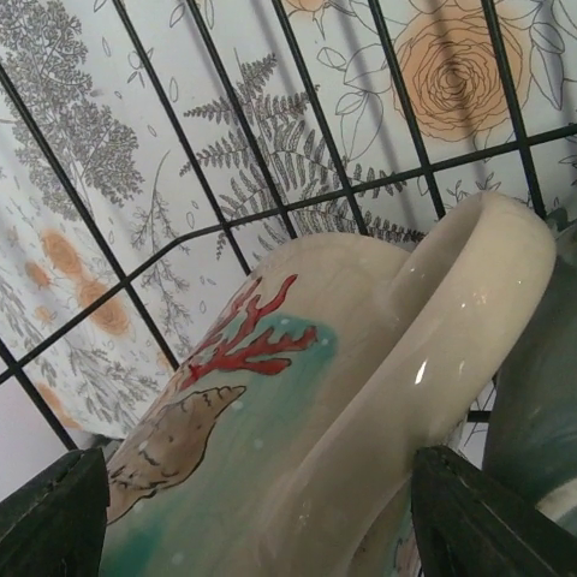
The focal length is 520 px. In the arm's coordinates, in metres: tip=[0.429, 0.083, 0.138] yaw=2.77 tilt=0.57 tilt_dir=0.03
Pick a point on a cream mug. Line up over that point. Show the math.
Cream mug: at (340, 367)
Where the gripper would land: (382, 286)
Gap right in the image ~ 0.000 m
Gap up in the image ~ -0.006 m
Image right, in the arm's axes = (cos(yaw), sin(yaw)) = (cos(2.77), sin(2.77)) = (-0.932, 0.363)
Image up, in the arm's axes = (-sin(yaw), cos(yaw)) = (-0.363, -0.932)
Move = gap right * image right + gap up * image up = 0.000 * (-0.932, 0.363) + (-0.006) * (-0.363, -0.932) = (0.002, 0.006) m
Goal = tip + move = (0.429, 0.083) + (0.002, 0.006) = (0.431, 0.089) m
Distance to move = sqrt(0.002**2 + 0.006**2) = 0.006 m
Already lined up (within 0.02 m)? 0.006 < 0.02, so yes
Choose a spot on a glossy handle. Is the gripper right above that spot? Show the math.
Glossy handle: at (474, 273)
Where the gripper would land: (382, 286)
Gap right in the image ~ 0.023 m
Gap up in the image ~ 0.026 m
Image right, in the arm's axes = (cos(yaw), sin(yaw)) = (cos(2.77), sin(2.77)) = (-0.932, 0.363)
Image up, in the arm's axes = (-sin(yaw), cos(yaw)) = (-0.363, -0.932)
Move = gap right * image right + gap up * image up = 0.023 * (-0.932, 0.363) + 0.026 * (-0.363, -0.932) = (-0.031, -0.016) m
Goal = tip + move = (0.429, 0.083) + (-0.031, -0.016) = (0.398, 0.067) m
Distance to move = sqrt((-0.031)**2 + (-0.016)**2) = 0.035 m
Lined up (within 0.02 m)? 0.035 >= 0.02, so no
